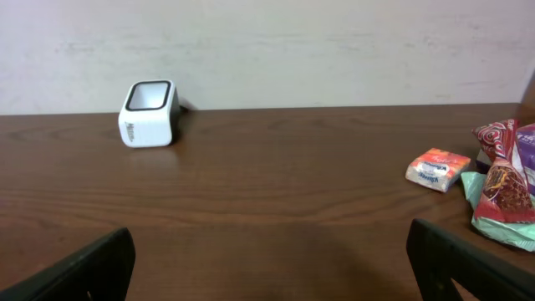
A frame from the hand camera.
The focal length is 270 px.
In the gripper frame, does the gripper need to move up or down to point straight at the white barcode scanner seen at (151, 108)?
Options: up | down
down
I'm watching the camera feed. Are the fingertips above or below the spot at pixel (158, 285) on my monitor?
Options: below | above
above
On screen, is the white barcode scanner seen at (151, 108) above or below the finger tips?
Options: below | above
above
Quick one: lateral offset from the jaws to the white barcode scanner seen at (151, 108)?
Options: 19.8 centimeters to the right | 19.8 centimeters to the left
19.8 centimeters to the left
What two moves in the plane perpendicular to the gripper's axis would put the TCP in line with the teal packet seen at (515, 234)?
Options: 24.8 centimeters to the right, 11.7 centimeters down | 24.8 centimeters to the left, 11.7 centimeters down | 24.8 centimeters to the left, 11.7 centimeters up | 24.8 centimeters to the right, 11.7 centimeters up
24.8 centimeters to the right, 11.7 centimeters down
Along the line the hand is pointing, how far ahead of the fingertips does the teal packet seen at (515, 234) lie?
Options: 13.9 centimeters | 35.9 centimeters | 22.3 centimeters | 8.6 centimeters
13.9 centimeters
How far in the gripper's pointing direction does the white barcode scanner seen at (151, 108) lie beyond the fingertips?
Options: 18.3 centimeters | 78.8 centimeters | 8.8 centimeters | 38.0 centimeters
38.0 centimeters
